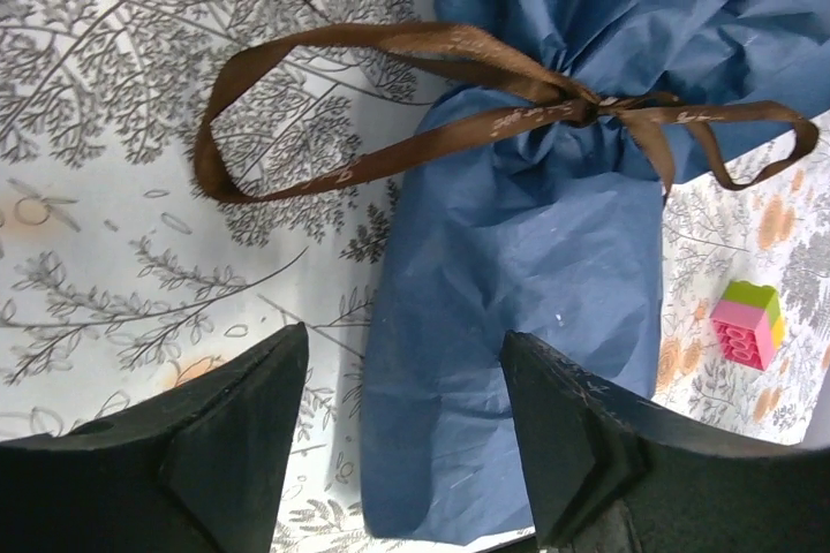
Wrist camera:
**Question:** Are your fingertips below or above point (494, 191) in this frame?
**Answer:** In the frame, the fingertips are below point (494, 191).

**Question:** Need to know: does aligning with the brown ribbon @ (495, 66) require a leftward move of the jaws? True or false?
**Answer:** false

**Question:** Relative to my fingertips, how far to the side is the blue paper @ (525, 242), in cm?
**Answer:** From here, 3.4 centimetres to the right.

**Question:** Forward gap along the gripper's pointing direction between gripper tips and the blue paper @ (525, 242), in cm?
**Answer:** Around 1.8 centimetres to go.

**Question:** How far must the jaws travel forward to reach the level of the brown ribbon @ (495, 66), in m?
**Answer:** About 0.054 metres.

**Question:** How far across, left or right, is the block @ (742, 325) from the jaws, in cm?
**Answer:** Roughly 24.8 centimetres to the right.

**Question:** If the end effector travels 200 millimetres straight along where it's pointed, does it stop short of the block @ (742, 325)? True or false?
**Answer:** false

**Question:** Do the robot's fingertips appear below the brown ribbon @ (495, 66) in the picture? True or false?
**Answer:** True.

